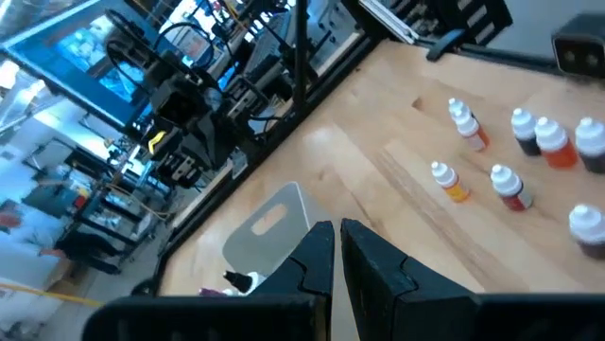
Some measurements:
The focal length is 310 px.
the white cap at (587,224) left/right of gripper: right
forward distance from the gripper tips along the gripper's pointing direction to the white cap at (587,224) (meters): 0.057
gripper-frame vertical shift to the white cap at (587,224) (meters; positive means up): -0.031
